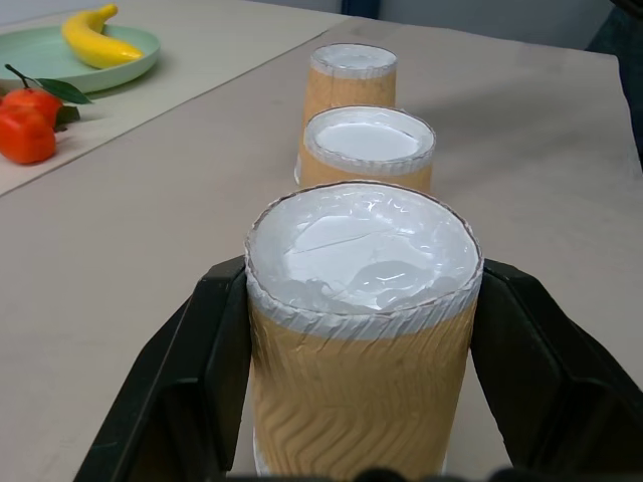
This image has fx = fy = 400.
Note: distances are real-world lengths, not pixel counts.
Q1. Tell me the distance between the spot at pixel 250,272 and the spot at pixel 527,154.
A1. Approximately 30.9cm.

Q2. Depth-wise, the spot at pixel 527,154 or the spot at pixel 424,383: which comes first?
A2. It looks like the spot at pixel 424,383 is nearer.

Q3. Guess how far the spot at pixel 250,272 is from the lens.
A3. I'd say 8.3cm.

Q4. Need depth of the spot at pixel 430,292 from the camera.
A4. That's 7.7cm.

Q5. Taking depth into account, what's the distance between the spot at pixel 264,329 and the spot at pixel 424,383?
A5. Somewhere around 3.3cm.

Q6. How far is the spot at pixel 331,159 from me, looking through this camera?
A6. The depth is 14.6cm.

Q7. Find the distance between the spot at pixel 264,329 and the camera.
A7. Approximately 7.9cm.

